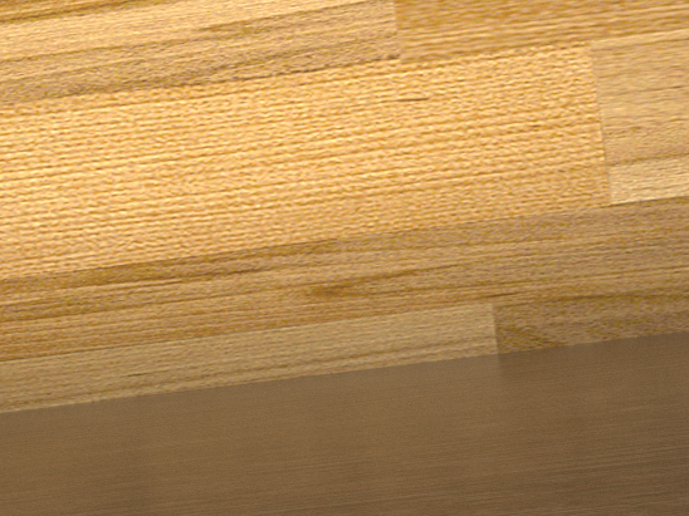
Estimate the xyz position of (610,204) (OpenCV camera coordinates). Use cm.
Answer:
(29, -6, 128)

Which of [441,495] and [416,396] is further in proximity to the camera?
[416,396]

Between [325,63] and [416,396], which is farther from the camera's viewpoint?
[325,63]

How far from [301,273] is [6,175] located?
1.15ft

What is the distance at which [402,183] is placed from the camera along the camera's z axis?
4.14ft

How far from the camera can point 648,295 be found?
1278 mm

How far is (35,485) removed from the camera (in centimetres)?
69

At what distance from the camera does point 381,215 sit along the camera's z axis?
4.14 ft

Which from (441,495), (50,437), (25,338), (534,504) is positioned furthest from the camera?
(25,338)

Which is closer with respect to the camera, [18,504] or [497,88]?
[18,504]

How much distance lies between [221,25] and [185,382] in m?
0.40

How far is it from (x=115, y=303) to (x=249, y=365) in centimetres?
17

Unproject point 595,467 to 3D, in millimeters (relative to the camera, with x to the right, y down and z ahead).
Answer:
(122, 103, 559)

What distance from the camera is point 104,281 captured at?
4.06ft

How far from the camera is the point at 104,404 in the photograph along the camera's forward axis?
118cm

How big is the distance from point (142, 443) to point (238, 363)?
0.42m

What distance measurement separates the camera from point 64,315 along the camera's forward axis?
4.04 feet

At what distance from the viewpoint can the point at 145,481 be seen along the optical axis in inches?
25.9

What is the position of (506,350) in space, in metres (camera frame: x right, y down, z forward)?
(0.18, 0.10, 1.27)

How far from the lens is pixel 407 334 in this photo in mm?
1259

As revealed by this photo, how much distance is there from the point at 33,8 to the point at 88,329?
1.21 feet

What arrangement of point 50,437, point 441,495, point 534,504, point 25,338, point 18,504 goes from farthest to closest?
point 25,338, point 50,437, point 18,504, point 441,495, point 534,504

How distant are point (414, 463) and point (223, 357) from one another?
65 cm
